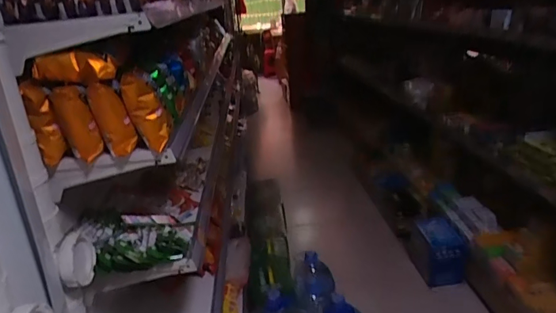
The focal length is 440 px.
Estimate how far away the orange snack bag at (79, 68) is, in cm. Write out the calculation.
Edge pixels: (32, 65), (116, 68)
Real size ≈ 18.0 cm
Size in pixels = sqrt((116 - 32)^2 + (68 - 65)^2) = 84 px
Depth = focal length * real size / size in pixels = 440 * 18.0 / 84 = 94.3 cm
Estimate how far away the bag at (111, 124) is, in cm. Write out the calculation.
Edge pixels: (95, 82), (129, 155)
Real size ≈ 18.0 cm
Size in pixels = sqrt((129 - 95)^2 + (155 - 82)^2) = 81 px
Depth = focal length * real size / size in pixels = 440 * 18.0 / 81 = 97.8 cm
